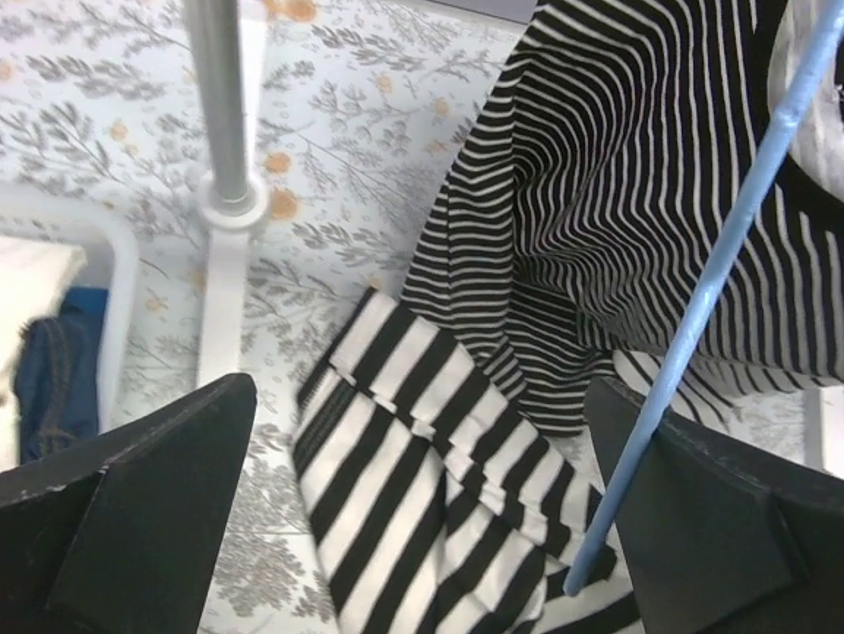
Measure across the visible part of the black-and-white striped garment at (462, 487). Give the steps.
Physical span ≈ 20.5 cm
Edges: (314, 533), (561, 457)
Span in the image = √((561 − 314)² + (533 − 457)²) = 258 px
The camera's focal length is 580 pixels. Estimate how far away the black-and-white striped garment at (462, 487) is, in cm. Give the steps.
Depth = focal length × physical span / span in the image = 580 × 20.5 / 258 = 46.1 cm
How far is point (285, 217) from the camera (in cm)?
48.3
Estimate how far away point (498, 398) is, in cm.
44.4
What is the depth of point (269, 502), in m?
0.427
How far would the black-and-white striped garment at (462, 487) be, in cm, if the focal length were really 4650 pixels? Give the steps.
Depth = focal length × physical span / span in the image = 4650 × 20.5 / 258 = 369.5 cm
